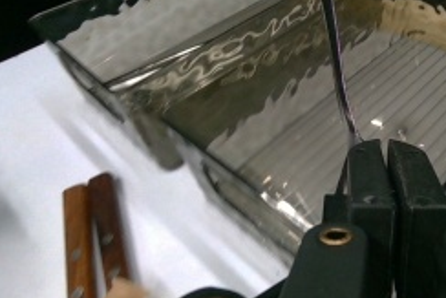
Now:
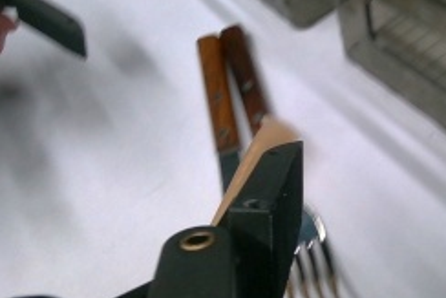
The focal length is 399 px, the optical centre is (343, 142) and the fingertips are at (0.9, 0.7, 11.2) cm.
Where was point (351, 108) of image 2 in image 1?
[208, 250]
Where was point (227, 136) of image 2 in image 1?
[81, 297]
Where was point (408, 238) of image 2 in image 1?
out of view
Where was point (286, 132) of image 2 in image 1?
out of view
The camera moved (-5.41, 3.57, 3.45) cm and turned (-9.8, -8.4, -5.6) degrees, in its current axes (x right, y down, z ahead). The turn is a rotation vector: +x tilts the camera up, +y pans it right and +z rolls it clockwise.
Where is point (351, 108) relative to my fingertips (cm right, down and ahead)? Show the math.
In image 1: (208, 250)
Lens distortion: small
Without the rotation = (208, 250) rotated by (9.8, 8.4, 5.6) degrees = (267, 167)
Shift in x = 267 − 351 = -84 px
Pixels from centre = 267 − 343 = -76 px
Depth = (focal length × move right − pixels from centre × move ahead) / shift = (399 × (-5.41) − (-76) × 3.45) / (-84) = (-2158.59 − (-262.2)) / (-84) = -1896.39 / (-84) = 22.6 cm
Right of the camera = (x − centre x) × depth / focal length = (351 − 343) × 22.6 / 399 = 0.5 cm
Down from the camera = (y − centre y) × depth / focal length = (108 − 142) × 22.6 / 399 = -1.9 cm
From the fingertips = (right, down, depth) − fingertips = (0.5, -1.9, 22.6) − (0.9, 0.7, 11.2) = (-0.4, -2.6, 11.4) cm
Is that point where the fingertips would close? no
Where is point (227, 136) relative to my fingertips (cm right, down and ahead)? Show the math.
In image 1: (81, 297)
Lens distortion: small
Without the rotation = (81, 297) rotated by (9.8, 8.4, 5.6) degrees = (158, 194)
Shift in x = 158 − 227 = -69 px
Pixels from centre = 158 − 343 = -185 px
Depth = (focal length × move right − pixels from centre × move ahead) / shift = (399 × (-5.41) − (-185) × 3.45) / (-69) = (-2158.59 − (-638.25)) / (-69) = -1520.34 / (-69) = 22.0 cm
Right of the camera = (x − centre x) × depth / focal length = (227 − 343) × 22.0 / 399 = -6.4 cm
Down from the camera = (y − centre y) × depth / focal length = (136 − 142) × 22.0 / 399 = -0.3 cm
From the fingertips = (right, down, depth) − fingertips = (-6.4, -0.3, 22.0) − (0.9, 0.7, 11.2) = (-7.3, -1.0, 10.8) cm
Is that point where the fingertips would close? no
